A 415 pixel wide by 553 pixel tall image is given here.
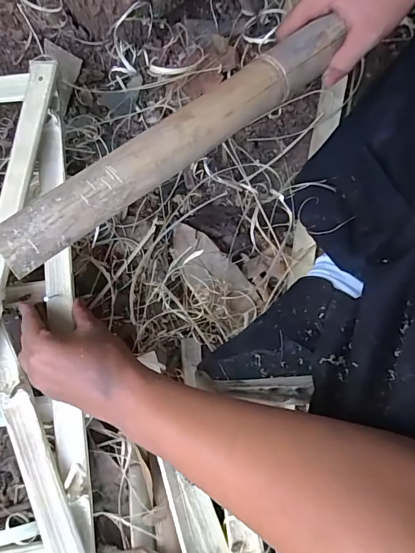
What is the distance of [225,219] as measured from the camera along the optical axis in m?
0.45

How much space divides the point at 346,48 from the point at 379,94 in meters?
0.10

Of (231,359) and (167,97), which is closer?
(231,359)

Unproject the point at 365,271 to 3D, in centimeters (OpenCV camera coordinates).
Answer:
(13.3, -0.5, 37.5)

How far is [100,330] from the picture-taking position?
0.33 metres

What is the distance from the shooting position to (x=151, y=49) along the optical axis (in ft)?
1.52

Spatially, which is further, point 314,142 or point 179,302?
point 314,142

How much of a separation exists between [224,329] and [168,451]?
184 millimetres

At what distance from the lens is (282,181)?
47.4 cm

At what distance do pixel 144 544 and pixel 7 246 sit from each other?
29.7 centimetres

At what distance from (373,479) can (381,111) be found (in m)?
0.36

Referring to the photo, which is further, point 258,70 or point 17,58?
point 17,58

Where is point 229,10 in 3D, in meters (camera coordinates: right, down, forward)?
(0.022, -0.334, 0.502)

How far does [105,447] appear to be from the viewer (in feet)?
1.25

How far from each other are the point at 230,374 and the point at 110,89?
0.34 metres

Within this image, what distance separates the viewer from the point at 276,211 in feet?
1.51

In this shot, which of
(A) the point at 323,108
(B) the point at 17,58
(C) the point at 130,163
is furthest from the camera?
(A) the point at 323,108

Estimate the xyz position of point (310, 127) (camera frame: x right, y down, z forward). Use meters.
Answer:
(0.111, -0.171, 0.478)

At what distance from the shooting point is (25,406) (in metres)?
0.34

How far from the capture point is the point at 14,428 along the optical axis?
33.5 cm

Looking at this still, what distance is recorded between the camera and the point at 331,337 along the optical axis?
0.35 metres

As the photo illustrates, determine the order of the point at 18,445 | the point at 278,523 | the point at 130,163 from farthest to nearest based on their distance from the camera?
the point at 18,445
the point at 130,163
the point at 278,523

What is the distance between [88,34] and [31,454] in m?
0.46
